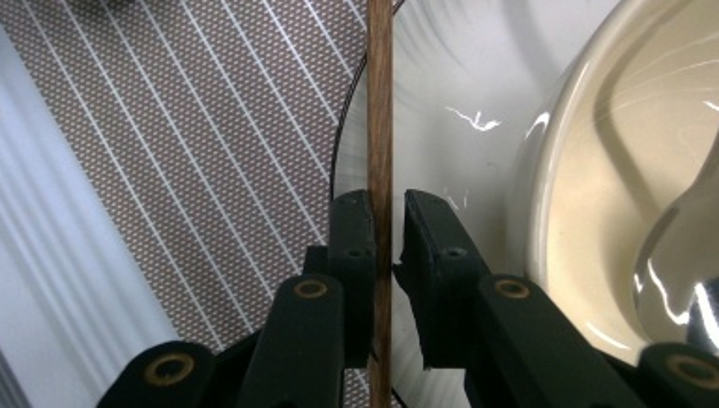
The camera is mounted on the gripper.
Please identify which of point (366, 163) and point (212, 176) is nearest the camera.
A: point (366, 163)
B: point (212, 176)

A

i need the depth for point (60, 40)
A: 147 mm
B: 88 mm

A

Quick one: depth of point (487, 206)?
A: 227 mm
B: 388 mm
C: 132 mm

C

I need to know: is point (302, 251) over 80 mm from the camera?
A: No
B: Yes

B

Estimate the true distance between point (508, 34) and point (302, 251).
A: 98 mm
B: 168 mm

A

Estimate the camera's range to point (508, 34).
A: 602 mm
B: 278 mm
C: 128 mm
D: 59 mm

C

